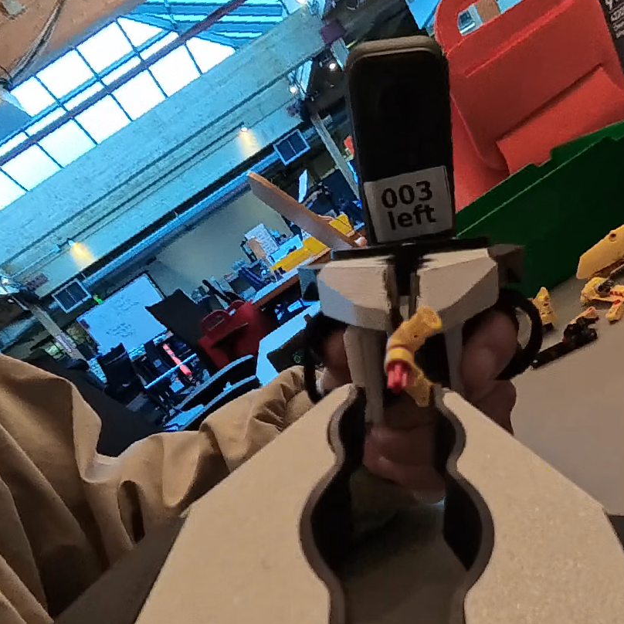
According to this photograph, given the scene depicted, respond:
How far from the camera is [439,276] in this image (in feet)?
0.62

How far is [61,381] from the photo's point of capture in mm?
462

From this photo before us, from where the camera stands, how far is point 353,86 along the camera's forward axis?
0.29 m

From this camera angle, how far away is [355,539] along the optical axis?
0.40 metres

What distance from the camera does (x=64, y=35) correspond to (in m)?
5.36

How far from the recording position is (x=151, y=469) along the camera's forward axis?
1.431ft

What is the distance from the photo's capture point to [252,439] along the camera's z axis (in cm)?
37.9

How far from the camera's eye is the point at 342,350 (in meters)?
0.23

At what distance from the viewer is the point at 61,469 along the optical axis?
16.99 inches
